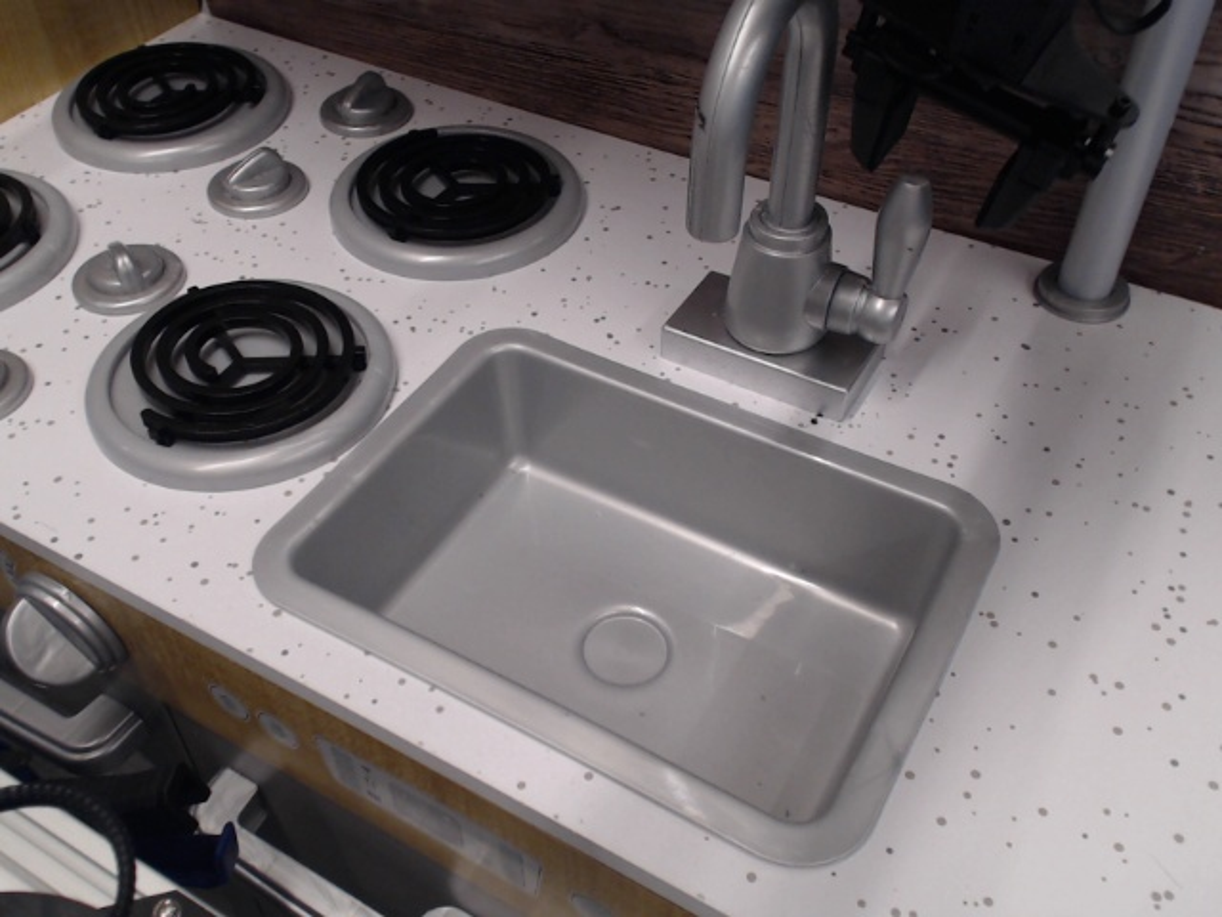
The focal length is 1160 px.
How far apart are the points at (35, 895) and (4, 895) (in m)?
0.007
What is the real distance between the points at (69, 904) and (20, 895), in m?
0.012
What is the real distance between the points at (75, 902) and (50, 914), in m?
0.005
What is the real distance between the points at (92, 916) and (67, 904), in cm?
0.7
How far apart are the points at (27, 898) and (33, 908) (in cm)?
0.3
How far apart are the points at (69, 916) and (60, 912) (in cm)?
0.3
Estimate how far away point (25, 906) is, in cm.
26.5
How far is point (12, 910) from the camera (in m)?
0.264
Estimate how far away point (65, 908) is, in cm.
26.4
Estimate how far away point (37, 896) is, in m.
0.266
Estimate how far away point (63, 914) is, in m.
0.263
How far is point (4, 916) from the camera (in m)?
0.263
